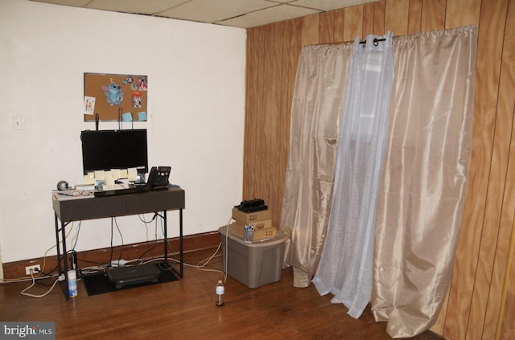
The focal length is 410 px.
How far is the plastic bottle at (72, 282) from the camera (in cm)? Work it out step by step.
Opposite edges: (71, 269), (73, 297)
Actual size ~ 22.2 cm
Apparent size = sqrt((73 - 71)**2 + (297 - 269)**2) = 28 px
Distance = focal length * actual size / apparent size = 410 * 22.2 / 28 = 325.1 cm
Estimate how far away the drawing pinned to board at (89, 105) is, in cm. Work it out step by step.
Opposite edges: (90, 96), (88, 115)
Actual size ~ 16.8 cm
Apparent size = sqrt((90 - 88)**2 + (115 - 96)**2) = 19 px
Distance = focal length * actual size / apparent size = 410 * 16.8 / 19 = 362.5 cm
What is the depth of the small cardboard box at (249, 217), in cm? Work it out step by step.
Opposite edges: (231, 216), (271, 216)
Actual size ~ 34.8 cm
Apparent size = 271 - 231 = 40 px
Distance = focal length * actual size / apparent size = 410 * 34.8 / 40 = 356.7 cm
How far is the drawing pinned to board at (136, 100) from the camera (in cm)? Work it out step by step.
Opposite edges: (136, 92), (136, 108)
Actual size ~ 15.4 cm
Apparent size = 108 - 92 = 16 px
Distance = focal length * actual size / apparent size = 410 * 15.4 / 16 = 394.6 cm
